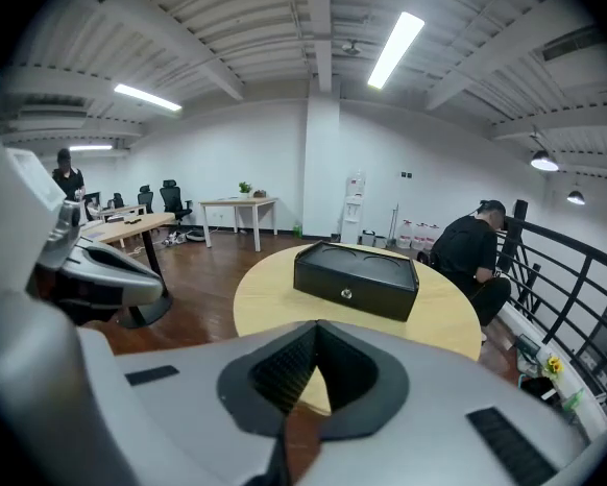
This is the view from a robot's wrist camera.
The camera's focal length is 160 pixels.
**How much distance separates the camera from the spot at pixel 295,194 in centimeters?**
Somewhere near 289 cm.

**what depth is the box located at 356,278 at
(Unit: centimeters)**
27 cm or so.

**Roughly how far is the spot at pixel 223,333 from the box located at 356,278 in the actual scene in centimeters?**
About 112 cm, straight-line.

